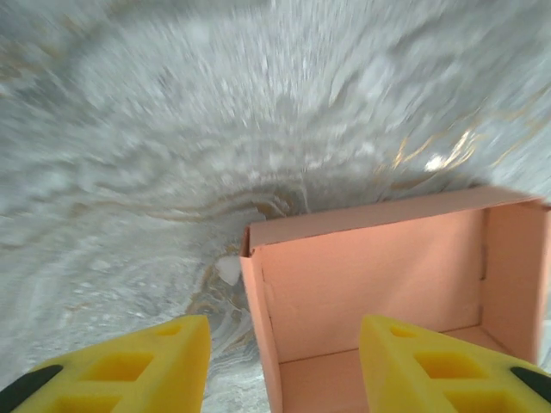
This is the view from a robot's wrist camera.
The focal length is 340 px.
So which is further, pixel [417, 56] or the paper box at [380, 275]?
The paper box at [380, 275]
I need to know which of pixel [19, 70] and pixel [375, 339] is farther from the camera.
Pixel [19, 70]
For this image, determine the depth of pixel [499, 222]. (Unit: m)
0.196 m
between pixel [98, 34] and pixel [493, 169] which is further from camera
Pixel [493, 169]
